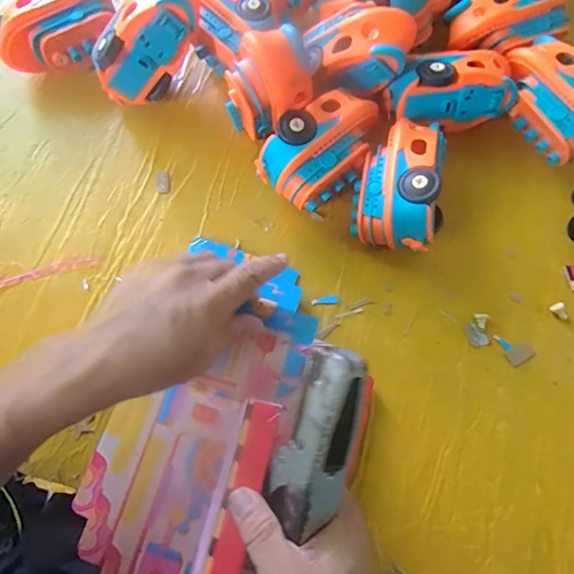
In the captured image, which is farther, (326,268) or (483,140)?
(483,140)

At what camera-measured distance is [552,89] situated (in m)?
0.452

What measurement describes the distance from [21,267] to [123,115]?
0.682 ft

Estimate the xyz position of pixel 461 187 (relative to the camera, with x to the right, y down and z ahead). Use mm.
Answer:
(193, -110, 485)

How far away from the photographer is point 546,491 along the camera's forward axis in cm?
38.7

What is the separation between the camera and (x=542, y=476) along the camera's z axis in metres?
0.392

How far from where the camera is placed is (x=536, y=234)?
46.9cm

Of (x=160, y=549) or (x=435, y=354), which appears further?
(x=435, y=354)

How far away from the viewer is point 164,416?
37.6 cm

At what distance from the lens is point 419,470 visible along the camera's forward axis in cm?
38.8

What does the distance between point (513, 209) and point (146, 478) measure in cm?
45.4

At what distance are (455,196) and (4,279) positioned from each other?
0.479 metres

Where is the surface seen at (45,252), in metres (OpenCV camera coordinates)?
(-0.248, -0.035, 0.451)

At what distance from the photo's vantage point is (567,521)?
0.378 meters

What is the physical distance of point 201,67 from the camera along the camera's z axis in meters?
0.538

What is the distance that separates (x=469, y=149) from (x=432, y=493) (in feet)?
1.200

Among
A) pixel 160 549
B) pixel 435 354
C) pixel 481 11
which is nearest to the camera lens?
pixel 160 549

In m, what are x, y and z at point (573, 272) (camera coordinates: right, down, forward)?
(0.294, -0.015, 0.450)

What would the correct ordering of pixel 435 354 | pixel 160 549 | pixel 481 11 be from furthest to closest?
1. pixel 481 11
2. pixel 435 354
3. pixel 160 549

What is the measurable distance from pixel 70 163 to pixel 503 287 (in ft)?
1.598

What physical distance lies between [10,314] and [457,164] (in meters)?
0.501

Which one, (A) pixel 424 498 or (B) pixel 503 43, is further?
(B) pixel 503 43

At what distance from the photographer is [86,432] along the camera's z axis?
0.397 meters
